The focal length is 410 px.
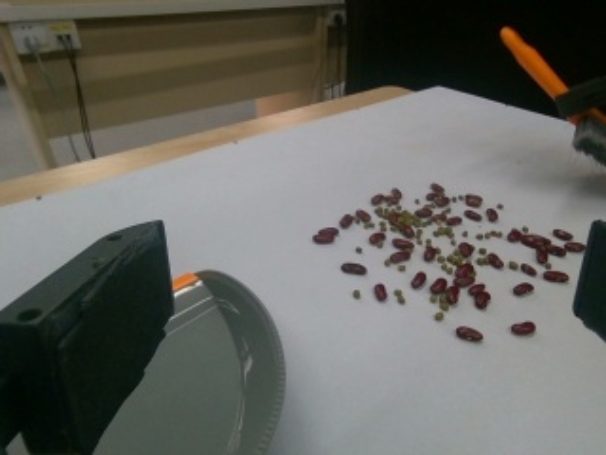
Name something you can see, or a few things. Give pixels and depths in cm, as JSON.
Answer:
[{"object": "beans", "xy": [444, 256], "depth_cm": 28.9}, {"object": "dustpan", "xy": [213, 378], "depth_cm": 20.9}]

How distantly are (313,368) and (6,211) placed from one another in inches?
11.69

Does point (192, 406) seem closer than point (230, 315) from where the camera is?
Yes

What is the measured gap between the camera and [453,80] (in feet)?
3.770

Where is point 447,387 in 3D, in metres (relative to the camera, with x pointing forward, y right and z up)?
(0.203, 0.074, -0.081)

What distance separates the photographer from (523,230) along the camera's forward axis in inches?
12.63

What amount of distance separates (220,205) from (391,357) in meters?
0.201

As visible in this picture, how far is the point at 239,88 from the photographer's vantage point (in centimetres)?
167.3

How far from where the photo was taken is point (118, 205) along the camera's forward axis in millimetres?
357

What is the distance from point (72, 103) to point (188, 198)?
4.080ft

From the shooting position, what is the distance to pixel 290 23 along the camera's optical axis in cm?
167.5

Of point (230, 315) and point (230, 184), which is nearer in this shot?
point (230, 315)

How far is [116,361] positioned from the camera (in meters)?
0.070

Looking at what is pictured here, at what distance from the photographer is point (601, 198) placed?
0.364 meters

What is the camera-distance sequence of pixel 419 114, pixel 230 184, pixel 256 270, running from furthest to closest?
pixel 419 114, pixel 230 184, pixel 256 270

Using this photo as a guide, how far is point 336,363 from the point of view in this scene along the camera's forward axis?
0.218m

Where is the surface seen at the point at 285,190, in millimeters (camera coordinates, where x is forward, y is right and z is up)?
(378, -16, 34)

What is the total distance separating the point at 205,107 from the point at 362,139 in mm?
1279
